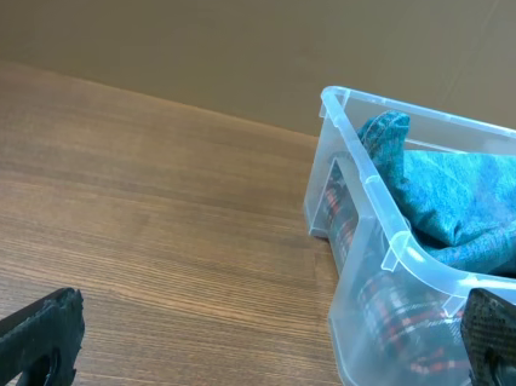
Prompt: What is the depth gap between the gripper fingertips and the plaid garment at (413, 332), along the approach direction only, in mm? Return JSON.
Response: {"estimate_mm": 84}

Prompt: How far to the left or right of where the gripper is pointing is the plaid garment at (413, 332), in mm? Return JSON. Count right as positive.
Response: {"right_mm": 76}

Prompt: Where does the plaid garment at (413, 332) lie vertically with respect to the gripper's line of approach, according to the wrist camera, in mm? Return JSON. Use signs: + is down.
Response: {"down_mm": 104}

